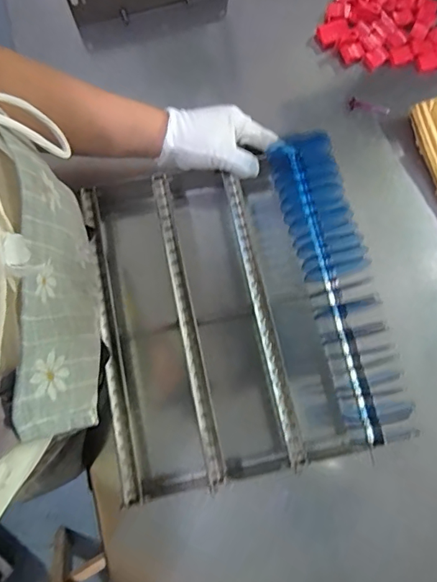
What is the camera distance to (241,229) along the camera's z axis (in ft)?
1.59

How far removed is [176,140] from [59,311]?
9.58 inches

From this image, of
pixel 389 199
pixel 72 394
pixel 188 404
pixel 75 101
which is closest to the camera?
pixel 72 394

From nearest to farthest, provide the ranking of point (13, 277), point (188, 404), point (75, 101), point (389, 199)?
point (13, 277) < point (75, 101) < point (389, 199) < point (188, 404)

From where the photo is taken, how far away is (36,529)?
4.322 feet

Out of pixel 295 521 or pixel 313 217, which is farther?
pixel 295 521

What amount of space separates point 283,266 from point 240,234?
0.370ft

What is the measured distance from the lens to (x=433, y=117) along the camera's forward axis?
1.834ft

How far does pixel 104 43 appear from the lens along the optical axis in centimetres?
61.8

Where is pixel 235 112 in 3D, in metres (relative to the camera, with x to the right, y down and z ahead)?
(0.018, -0.187, 0.474)

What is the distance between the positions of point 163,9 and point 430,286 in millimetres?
485

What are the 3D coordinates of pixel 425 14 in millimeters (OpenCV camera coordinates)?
(276, -370, 592)

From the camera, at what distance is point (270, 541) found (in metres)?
0.58

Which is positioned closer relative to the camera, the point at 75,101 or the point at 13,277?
the point at 13,277

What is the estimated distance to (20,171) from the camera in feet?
0.83

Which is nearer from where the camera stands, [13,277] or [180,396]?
[13,277]

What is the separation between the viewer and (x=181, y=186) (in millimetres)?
542

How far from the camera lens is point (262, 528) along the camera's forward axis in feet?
1.92

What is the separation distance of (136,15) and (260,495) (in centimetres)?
62.1

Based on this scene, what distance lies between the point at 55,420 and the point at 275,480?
390mm

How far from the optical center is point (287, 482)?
58.6 centimetres

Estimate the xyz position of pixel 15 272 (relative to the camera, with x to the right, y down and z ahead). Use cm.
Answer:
(-10.3, -1.1, 24.2)

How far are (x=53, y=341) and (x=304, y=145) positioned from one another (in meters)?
0.30
